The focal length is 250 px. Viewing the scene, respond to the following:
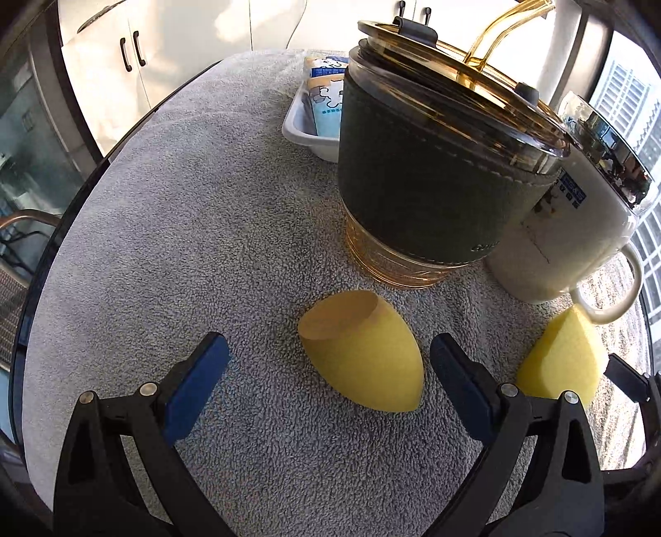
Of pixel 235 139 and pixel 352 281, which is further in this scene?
pixel 235 139

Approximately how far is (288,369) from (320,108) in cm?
17.6

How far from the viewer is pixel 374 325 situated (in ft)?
0.276

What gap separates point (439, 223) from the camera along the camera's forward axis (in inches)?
2.96

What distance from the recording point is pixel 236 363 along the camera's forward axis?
0.354ft

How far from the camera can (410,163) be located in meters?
0.064

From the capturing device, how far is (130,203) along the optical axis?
0.155 m

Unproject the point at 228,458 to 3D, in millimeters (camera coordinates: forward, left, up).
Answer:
(84, 45, -88)

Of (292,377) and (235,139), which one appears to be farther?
(235,139)

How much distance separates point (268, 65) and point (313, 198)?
13.43 inches

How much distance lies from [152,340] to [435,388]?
5.80 inches

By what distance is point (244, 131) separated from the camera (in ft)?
0.652

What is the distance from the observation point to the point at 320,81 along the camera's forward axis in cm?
17.0

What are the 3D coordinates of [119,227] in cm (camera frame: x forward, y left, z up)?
(14.4, 15.8, 2.8)

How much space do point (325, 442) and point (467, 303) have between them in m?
0.103

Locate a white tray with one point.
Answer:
(305, 131)

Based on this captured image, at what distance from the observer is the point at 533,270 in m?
0.110

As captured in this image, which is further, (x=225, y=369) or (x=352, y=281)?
(x=352, y=281)

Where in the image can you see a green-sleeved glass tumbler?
(429,177)

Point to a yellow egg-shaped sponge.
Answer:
[364,355]
